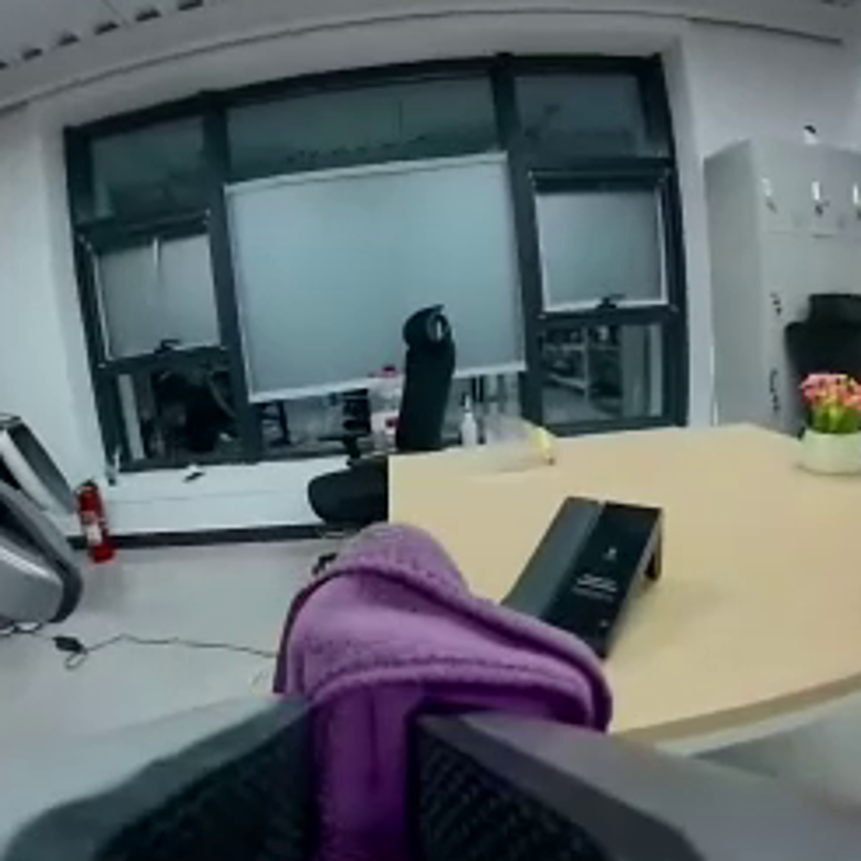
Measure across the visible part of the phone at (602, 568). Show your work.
Actual size ≈ 10.7 cm
Endpoints: (545, 536), (640, 590)
Size in pixels = √((640 − 545)² + (590 − 536)²) = 109 px
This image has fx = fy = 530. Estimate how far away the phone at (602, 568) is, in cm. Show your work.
Distance = focal length × actual size ÷ size in pixels = 530 × 10.7 ÷ 109 = 52.0 cm
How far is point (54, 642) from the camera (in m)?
1.868
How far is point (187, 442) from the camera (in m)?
2.954
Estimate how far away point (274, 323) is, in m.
2.769
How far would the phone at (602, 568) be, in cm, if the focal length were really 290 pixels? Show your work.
Distance = focal length × actual size ÷ size in pixels = 290 × 10.7 ÷ 109 = 28.5 cm
